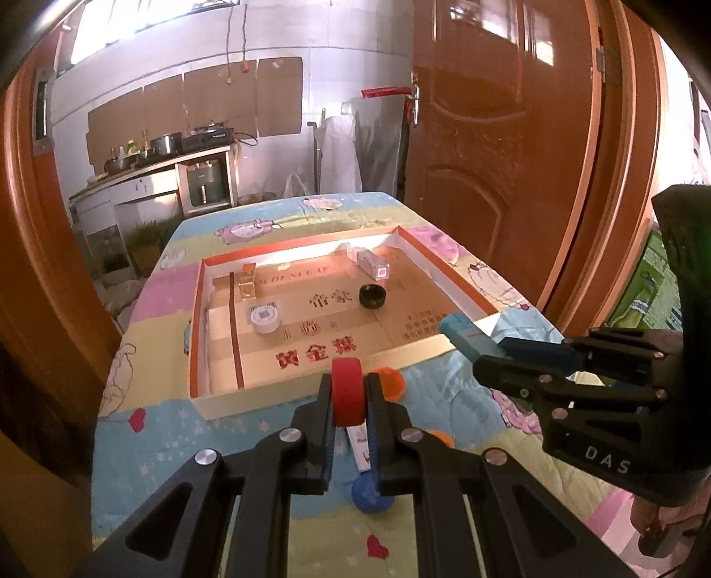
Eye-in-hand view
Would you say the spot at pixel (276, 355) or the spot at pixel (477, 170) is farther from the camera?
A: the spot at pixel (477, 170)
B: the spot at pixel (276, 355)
A
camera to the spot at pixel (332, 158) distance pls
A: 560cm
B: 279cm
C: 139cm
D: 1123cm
C
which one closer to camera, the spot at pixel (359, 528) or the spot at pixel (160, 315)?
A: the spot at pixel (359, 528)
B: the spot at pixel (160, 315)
A
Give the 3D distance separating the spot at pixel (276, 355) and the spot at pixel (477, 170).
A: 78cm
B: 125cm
A
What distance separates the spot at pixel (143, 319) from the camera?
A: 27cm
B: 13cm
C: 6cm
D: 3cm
A
